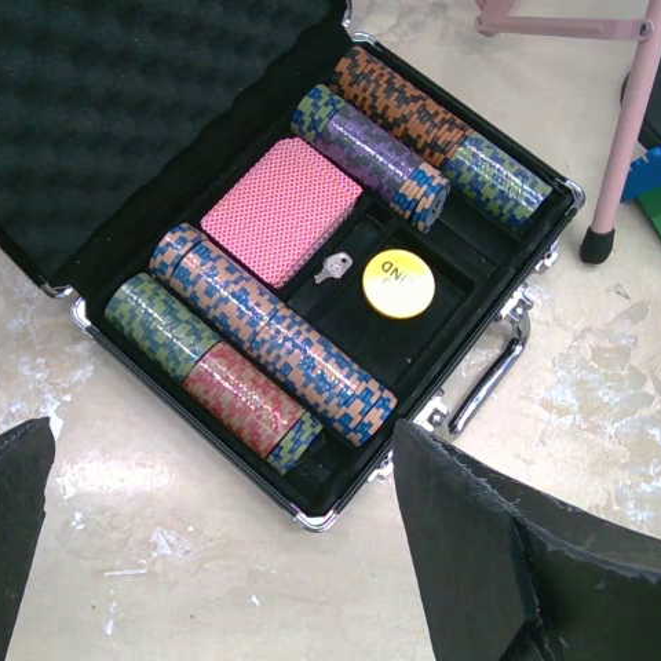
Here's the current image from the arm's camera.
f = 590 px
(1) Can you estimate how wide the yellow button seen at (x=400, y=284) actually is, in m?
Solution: 0.050 m.
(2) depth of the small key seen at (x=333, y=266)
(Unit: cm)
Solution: 41.3 cm.
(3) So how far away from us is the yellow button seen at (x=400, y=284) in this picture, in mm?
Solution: 407 mm.
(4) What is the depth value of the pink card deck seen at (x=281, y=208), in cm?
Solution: 40.3 cm.
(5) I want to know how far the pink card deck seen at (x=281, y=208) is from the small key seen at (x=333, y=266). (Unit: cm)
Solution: 5.4 cm.
